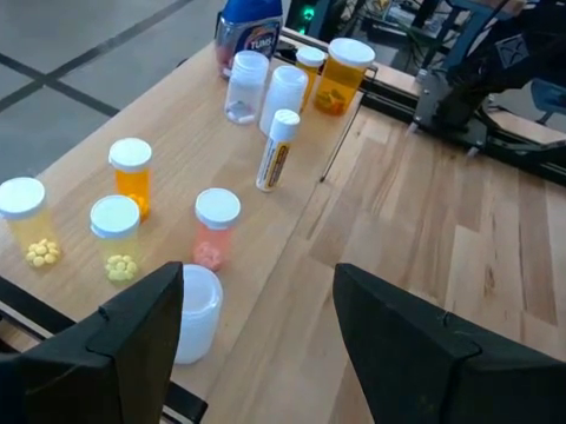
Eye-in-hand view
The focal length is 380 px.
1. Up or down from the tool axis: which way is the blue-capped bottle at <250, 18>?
For pointing at the blue-capped bottle at <250, 18>, the required vertical shift in the tool frame is up.
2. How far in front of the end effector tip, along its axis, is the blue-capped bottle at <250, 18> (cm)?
About 32.3 cm, forward only.
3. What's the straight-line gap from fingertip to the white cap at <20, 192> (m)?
The fingertips are 0.165 m from the white cap at <20, 192>.
